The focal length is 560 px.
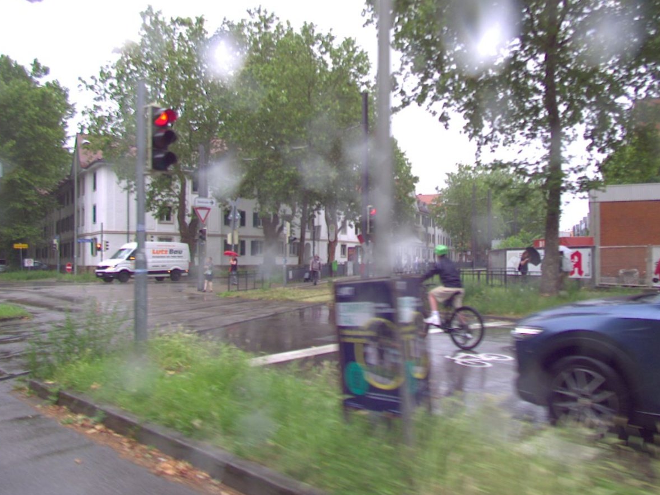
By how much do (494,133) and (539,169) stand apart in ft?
14.5

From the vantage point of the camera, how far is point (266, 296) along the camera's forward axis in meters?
21.0

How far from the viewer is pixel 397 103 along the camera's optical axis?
3.65 m

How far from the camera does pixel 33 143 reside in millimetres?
50531

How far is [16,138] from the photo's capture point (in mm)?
55174

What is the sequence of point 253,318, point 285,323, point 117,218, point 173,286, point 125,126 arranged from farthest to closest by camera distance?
point 117,218 > point 173,286 > point 125,126 > point 253,318 > point 285,323

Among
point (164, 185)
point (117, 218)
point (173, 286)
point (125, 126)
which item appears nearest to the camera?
point (125, 126)

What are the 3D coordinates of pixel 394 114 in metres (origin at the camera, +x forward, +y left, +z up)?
(3.67, -0.43, 0.86)

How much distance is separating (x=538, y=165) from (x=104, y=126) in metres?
33.8

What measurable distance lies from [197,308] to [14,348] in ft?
22.5

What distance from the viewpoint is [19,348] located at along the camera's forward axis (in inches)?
367

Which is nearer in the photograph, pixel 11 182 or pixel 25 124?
pixel 25 124

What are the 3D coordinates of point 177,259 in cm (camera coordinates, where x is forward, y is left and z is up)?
(3801, 1015, -76)

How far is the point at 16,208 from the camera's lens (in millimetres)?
54018

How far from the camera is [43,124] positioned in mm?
53961

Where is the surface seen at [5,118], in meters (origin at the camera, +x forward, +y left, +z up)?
(49.73, 27.60, 10.71)

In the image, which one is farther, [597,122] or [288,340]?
[288,340]

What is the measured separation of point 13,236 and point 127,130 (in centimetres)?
2365

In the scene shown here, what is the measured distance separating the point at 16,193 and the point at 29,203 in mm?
1932

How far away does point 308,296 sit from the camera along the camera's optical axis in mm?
19639

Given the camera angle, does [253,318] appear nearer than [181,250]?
Yes

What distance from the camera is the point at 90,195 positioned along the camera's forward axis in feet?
179

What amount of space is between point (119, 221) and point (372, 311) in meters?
40.0
